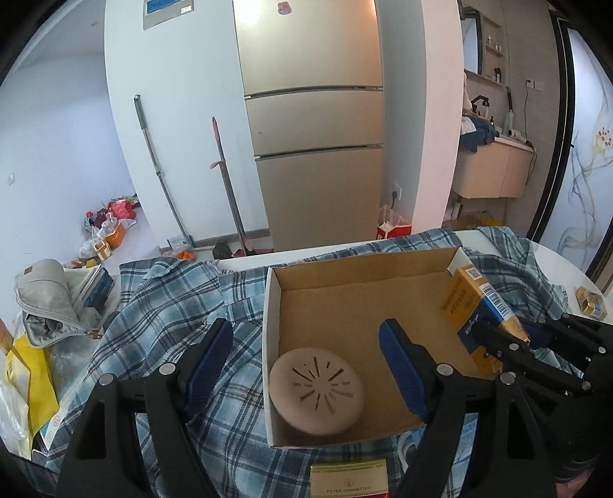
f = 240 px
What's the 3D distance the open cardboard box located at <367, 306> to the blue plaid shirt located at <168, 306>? Roughly 0.235 m in a straight line.
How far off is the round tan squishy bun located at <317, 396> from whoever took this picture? I'd say 0.157 m.
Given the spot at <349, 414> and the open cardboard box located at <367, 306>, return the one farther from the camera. Looks like the open cardboard box located at <367, 306>.
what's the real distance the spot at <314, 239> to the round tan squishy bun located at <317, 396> Around 0.977 m.
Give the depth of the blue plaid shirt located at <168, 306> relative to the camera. Depth: 0.246 m.
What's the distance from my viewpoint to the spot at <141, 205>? Maybe 1.338 m.
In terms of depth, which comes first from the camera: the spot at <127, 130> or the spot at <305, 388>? Looks like the spot at <305, 388>.
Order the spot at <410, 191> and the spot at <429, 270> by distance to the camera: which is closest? The spot at <429, 270> is closer to the camera.
